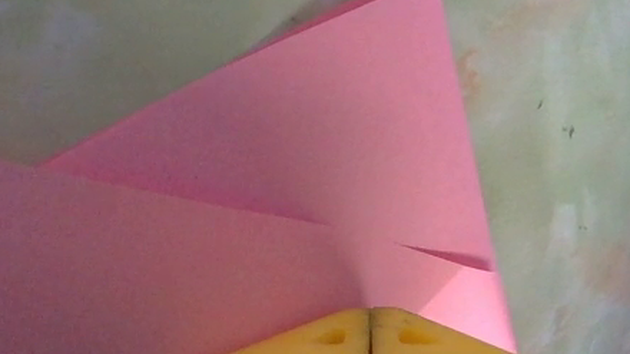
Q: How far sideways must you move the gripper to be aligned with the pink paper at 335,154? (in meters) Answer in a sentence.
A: The left/right gap between the gripper fingers and the pink paper at 335,154 measures 0.005 metres to the left.
